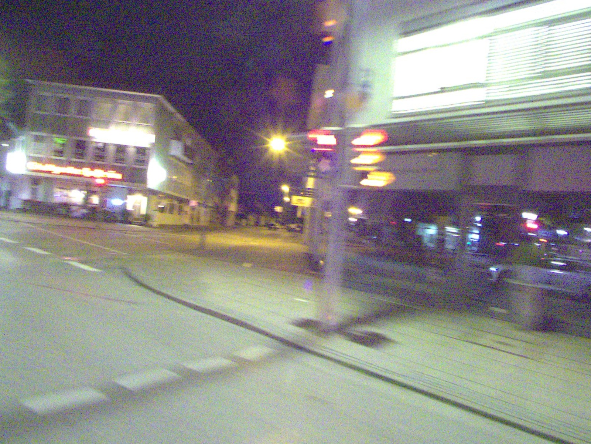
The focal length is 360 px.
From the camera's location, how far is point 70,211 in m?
29.4

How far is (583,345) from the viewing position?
5.87 m

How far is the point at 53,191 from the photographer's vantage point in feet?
104

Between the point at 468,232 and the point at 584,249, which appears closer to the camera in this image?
the point at 584,249

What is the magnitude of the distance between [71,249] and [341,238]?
11021mm

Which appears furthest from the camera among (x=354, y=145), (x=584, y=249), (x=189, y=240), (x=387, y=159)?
(x=189, y=240)

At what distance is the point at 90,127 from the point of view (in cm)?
2946

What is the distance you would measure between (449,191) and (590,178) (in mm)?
2447

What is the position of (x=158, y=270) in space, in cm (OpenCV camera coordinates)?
(-351, 120, 939)

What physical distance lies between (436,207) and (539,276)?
775 cm

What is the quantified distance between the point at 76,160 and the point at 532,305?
3226 centimetres

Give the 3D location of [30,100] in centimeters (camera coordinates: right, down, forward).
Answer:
(-2090, -922, 2938)

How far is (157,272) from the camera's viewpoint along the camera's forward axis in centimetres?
905

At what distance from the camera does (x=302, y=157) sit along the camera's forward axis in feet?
37.4

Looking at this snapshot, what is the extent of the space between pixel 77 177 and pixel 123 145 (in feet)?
14.5

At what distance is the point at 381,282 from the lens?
9.10 m

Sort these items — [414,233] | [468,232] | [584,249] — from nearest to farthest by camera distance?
1. [584,249]
2. [468,232]
3. [414,233]

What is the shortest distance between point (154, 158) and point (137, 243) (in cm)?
1434

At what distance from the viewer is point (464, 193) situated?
781 centimetres

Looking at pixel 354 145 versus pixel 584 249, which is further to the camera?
pixel 584 249

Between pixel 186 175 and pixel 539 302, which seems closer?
pixel 539 302

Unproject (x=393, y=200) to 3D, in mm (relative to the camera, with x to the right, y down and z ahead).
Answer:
(4123, -872, 15328)

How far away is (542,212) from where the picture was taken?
645 inches
